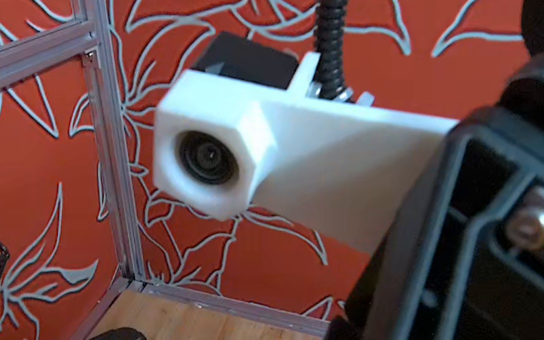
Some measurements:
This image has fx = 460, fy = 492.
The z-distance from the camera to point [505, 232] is 8 centimeters.
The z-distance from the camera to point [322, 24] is 14 centimeters.
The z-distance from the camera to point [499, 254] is 8 centimeters.
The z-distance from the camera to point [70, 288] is 67 centimeters.
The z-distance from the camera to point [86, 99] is 67 centimeters.
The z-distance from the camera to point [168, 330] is 68 centimeters.
